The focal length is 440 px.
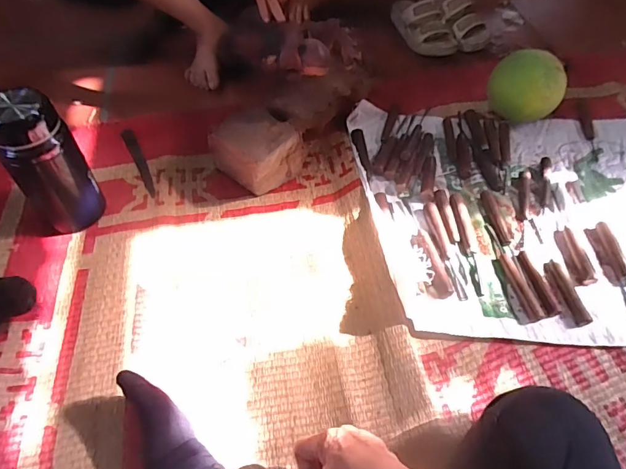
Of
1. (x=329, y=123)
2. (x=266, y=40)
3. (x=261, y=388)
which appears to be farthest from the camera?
(x=329, y=123)

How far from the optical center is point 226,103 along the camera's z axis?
90.3 cm

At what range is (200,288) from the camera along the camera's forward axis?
0.661 meters

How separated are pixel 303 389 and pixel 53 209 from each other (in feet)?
1.517

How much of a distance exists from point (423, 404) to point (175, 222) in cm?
46.4

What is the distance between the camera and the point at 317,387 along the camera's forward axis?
0.576 m

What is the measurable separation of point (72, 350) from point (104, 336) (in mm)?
42

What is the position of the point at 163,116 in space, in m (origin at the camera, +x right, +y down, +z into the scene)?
(-0.295, -0.234, 0.878)

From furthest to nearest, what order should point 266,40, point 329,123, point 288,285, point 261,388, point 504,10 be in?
point 504,10 → point 329,123 → point 266,40 → point 288,285 → point 261,388

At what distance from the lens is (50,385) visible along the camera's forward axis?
56.8 cm

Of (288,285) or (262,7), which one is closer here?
(288,285)

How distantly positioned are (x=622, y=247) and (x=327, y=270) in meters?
0.465

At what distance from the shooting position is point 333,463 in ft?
1.319

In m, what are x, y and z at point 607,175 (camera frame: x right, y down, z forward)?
(0.525, -0.105, 0.792)

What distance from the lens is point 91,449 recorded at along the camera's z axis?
524 millimetres

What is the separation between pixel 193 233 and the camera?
71.9 cm

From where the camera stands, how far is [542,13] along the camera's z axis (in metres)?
1.130

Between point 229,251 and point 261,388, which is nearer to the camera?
point 261,388

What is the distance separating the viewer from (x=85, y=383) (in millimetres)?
568

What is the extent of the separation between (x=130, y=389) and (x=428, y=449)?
354mm

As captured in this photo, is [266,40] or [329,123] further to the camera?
[329,123]

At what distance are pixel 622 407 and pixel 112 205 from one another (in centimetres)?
78.9

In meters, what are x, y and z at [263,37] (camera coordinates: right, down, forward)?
(-0.084, -0.335, 0.752)
